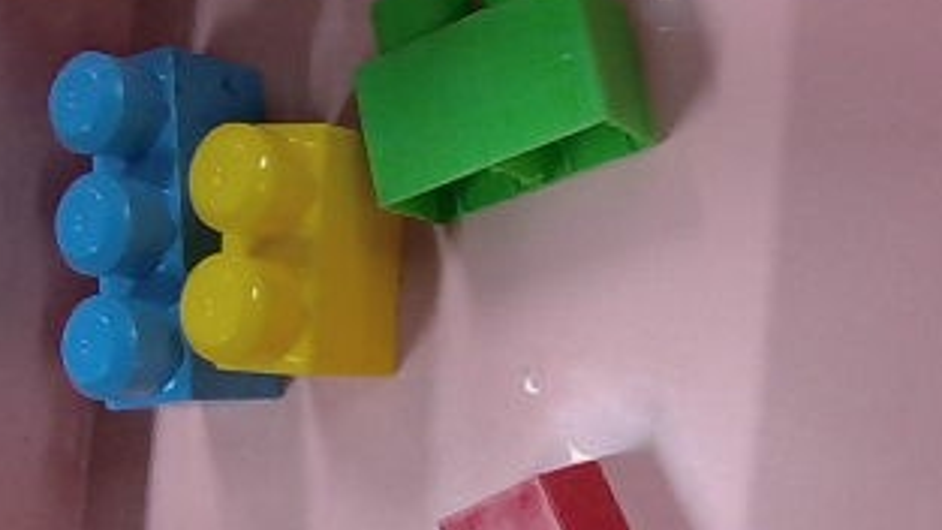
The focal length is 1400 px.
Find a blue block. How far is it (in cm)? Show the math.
Pixel: (136, 112)
Endpoints: (149, 53), (175, 402)
Span in pixels = sqrt((175 - 149)^2 + (402 - 53)^2) = 350 px
Physical span ≈ 9.3 cm
Distance = focal length * physical span / span in pixels = 1400 * 9.3 / 350 = 37.2 cm
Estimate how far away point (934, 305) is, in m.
0.307
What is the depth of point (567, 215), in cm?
35.5
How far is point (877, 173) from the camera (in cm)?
31.5
